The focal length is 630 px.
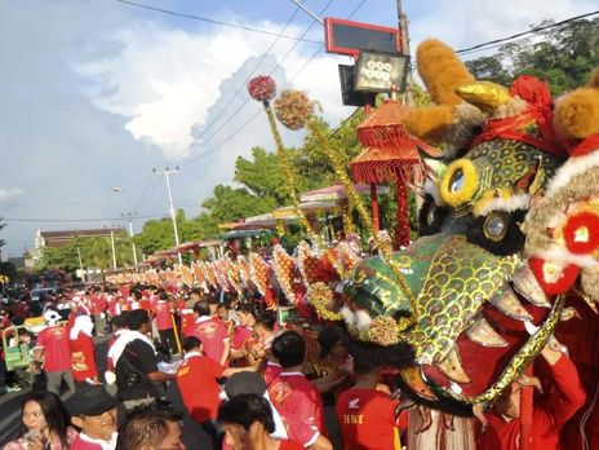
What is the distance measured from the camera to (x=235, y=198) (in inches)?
1419

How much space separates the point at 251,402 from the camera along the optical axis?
275 centimetres

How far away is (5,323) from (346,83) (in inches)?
372

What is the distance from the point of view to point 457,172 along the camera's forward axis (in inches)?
87.2

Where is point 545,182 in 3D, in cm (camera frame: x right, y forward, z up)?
(82, 204, 14)

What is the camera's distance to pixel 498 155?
7.20ft

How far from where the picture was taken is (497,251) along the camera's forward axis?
6.65 feet

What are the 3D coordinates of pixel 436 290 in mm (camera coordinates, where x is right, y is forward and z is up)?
(441, 1992, -209)

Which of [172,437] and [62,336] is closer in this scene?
[172,437]

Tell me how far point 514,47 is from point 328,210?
32.5m

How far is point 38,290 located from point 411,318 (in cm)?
4239

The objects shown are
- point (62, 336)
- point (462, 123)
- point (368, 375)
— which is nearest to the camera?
point (462, 123)

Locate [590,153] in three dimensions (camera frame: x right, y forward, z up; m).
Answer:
(0.93, 1.95, 0.23)

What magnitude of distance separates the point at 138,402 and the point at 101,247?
3016 inches

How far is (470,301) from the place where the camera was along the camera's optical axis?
1.95 m

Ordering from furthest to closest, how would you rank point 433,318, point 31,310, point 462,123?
point 31,310, point 462,123, point 433,318

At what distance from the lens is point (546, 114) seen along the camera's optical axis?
2250 mm

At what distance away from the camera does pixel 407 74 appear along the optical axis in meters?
10.2

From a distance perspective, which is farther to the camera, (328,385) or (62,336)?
(62,336)

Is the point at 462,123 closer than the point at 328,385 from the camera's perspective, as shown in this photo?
Yes

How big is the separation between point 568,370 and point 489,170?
0.80 meters

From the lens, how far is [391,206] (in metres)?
11.6

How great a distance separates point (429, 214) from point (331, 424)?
16.4 feet
